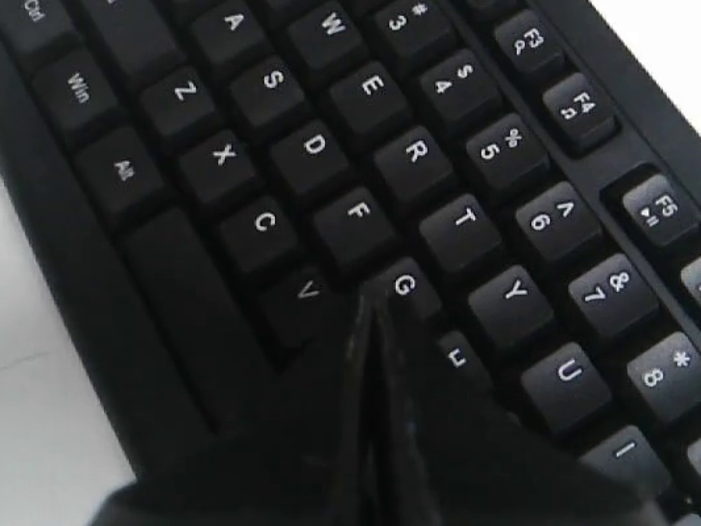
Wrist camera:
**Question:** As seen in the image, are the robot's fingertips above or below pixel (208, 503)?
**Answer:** Above

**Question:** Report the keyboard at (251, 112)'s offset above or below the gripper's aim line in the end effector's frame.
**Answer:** 39 millimeters up

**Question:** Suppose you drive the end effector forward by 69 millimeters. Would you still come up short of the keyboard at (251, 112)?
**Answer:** No

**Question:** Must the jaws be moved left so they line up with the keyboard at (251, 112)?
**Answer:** Yes

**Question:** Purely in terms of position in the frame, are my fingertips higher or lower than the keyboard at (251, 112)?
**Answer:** Lower

